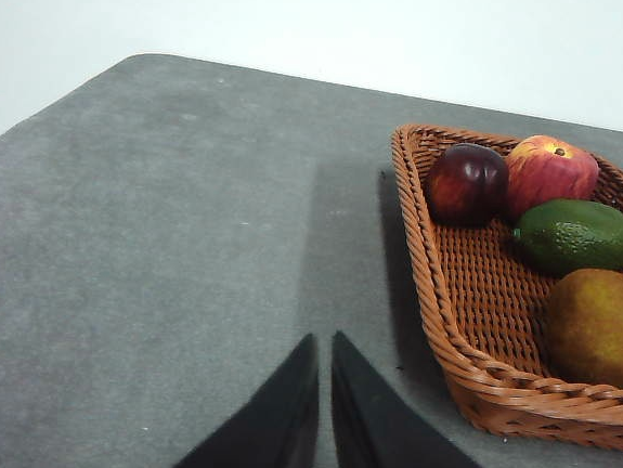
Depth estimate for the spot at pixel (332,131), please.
Its depth is about 54.8 cm.
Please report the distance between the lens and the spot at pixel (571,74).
Depth: 67.9 cm.
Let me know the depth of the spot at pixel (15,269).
It's about 29.4 cm away.
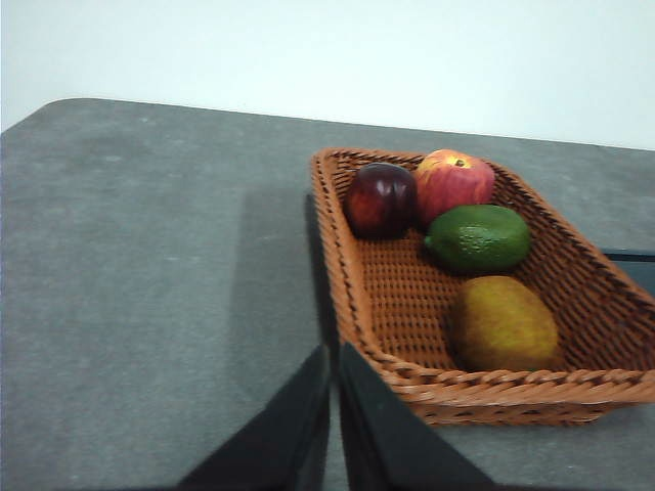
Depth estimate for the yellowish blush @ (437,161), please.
Its depth is about 39.9 cm.
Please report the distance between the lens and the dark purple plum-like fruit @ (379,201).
Depth: 37.4 cm.
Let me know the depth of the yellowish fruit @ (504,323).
It's about 26.2 cm away.
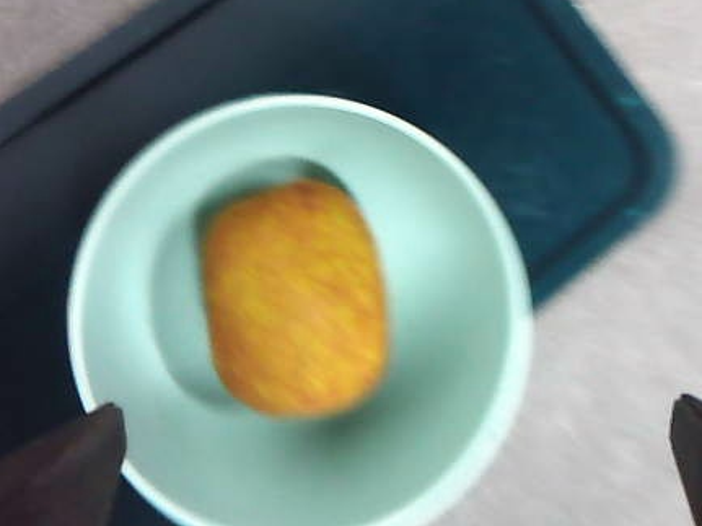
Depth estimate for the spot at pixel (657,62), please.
Its depth is about 27.0 cm.
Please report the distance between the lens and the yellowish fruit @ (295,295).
Depth: 21.1 cm.
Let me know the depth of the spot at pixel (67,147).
It's about 25.7 cm away.
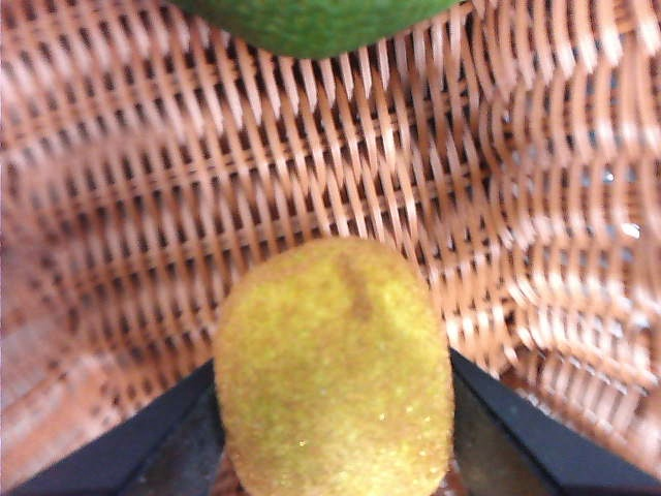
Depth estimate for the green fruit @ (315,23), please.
Its depth is about 9.3 cm.
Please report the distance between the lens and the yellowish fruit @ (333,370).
Depth: 8.9 cm.
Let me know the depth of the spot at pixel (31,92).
It's about 12.4 cm away.
